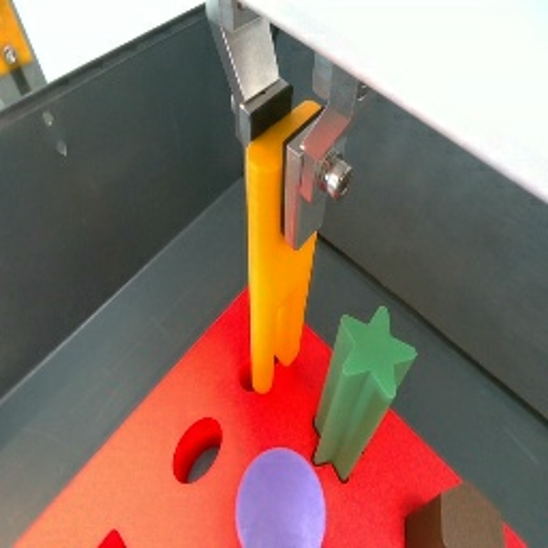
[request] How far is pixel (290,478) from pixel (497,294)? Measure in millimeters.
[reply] 266 millimeters.
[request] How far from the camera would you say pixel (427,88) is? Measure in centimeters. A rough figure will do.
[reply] 7 centimeters.
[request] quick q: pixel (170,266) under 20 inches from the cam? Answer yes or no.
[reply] Yes.
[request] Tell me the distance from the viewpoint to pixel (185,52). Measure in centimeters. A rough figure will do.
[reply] 33 centimeters.
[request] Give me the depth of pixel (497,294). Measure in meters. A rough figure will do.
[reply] 0.30 meters.
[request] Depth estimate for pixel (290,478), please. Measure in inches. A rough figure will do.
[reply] 5 inches.
